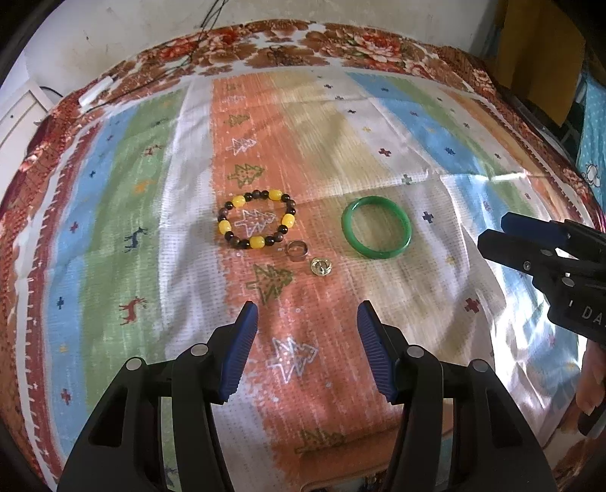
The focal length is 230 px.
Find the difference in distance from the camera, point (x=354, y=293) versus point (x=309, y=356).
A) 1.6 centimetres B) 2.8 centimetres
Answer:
B) 2.8 centimetres
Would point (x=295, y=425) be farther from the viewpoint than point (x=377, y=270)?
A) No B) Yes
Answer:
A) No
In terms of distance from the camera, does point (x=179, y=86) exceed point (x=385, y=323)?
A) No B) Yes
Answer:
B) Yes
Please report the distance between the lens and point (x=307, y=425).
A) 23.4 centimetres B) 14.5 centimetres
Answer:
B) 14.5 centimetres
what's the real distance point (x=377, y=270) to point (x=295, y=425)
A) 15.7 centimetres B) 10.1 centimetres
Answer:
A) 15.7 centimetres
